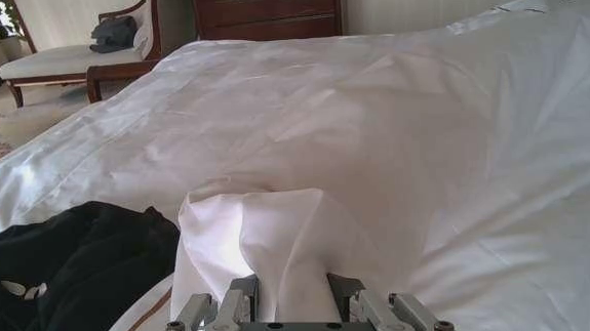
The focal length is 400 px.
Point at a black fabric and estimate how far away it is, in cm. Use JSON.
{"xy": [114, 33], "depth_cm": 335.7}
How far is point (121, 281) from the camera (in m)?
0.493
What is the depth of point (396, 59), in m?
0.422
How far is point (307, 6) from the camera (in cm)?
295.0
